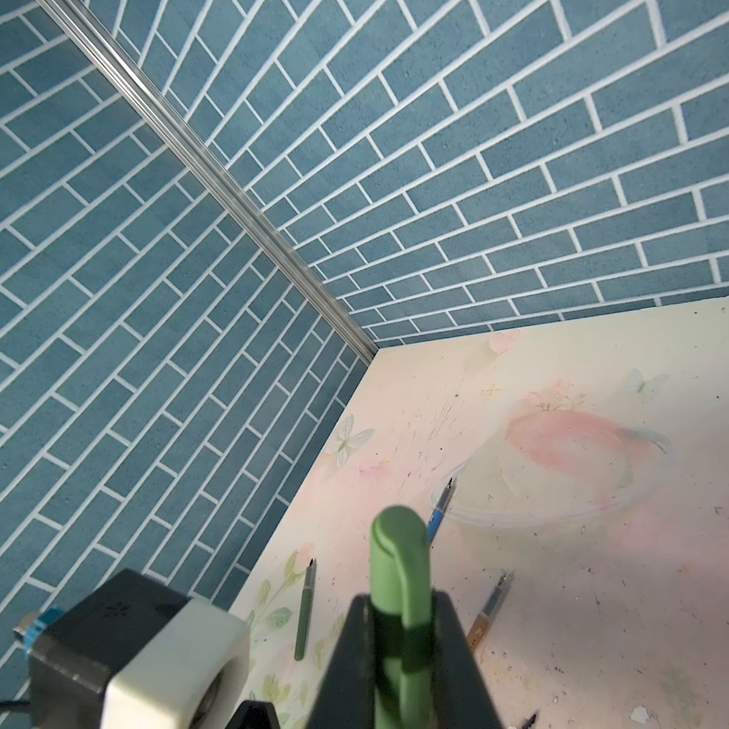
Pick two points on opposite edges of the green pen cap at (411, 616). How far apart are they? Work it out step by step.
True size ≈ 1.2 cm
Endpoints: (372, 618), (433, 616)
Size in pixels = sqrt((433 - 372)^2 + (618 - 616)^2) = 61 px
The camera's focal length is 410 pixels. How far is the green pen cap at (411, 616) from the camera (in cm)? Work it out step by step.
Distance = focal length * true size / size in pixels = 410 * 1.2 / 61 = 8.1 cm
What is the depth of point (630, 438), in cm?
42.9
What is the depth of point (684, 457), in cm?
38.5
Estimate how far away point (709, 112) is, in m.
0.356
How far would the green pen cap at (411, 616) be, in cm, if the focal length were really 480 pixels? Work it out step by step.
Distance = focal length * true size / size in pixels = 480 * 1.2 / 61 = 9.4 cm
